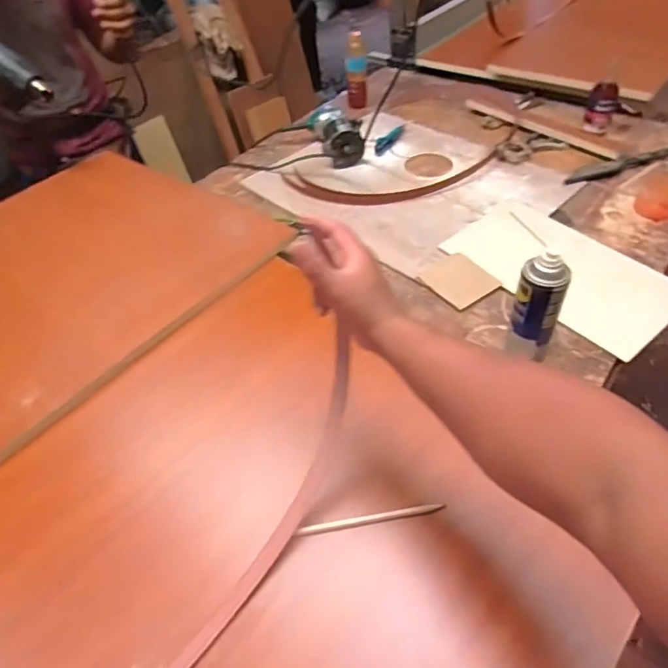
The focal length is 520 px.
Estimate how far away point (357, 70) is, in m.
1.378
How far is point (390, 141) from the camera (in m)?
1.267
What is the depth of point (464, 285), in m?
0.922
